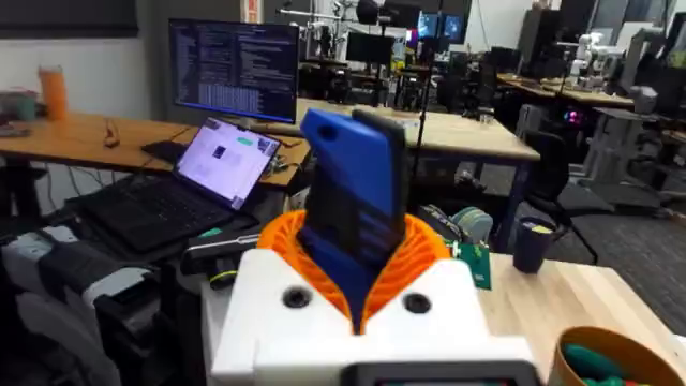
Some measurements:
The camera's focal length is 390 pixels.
> For my depth test, please say which of the spot at (x=385, y=60) and the spot at (x=213, y=136) is the farther object. Use a full sentence.
In this photo, of the spot at (x=385, y=60) and the spot at (x=213, y=136), the more distant one is the spot at (x=385, y=60).
> For my depth test, please say which of the spot at (x=606, y=233) and the spot at (x=295, y=92) is the farther object. Use a full sentence.
In this photo, of the spot at (x=606, y=233) and the spot at (x=295, y=92), the more distant one is the spot at (x=606, y=233).
> For my depth test, please say which of the spot at (x=560, y=254) and the spot at (x=594, y=100) is the farther object. Use a full sentence.
In this photo, of the spot at (x=560, y=254) and the spot at (x=594, y=100), the more distant one is the spot at (x=594, y=100).
